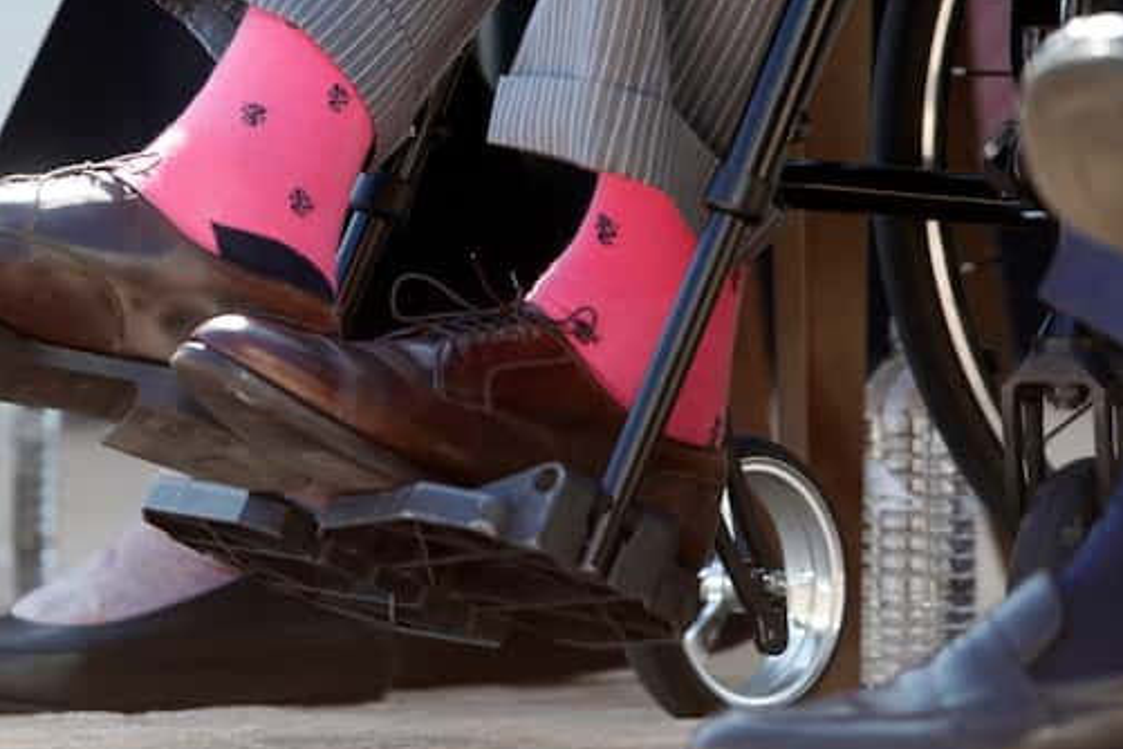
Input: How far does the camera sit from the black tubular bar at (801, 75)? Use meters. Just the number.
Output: 1.98
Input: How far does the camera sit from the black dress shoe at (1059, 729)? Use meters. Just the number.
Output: 1.73
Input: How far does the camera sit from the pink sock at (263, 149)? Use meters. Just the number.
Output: 2.02
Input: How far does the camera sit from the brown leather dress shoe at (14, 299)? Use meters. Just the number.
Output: 1.98
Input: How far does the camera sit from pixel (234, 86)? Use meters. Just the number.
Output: 2.02
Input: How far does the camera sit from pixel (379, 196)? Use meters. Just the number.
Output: 2.25
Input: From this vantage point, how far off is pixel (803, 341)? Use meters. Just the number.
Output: 2.57
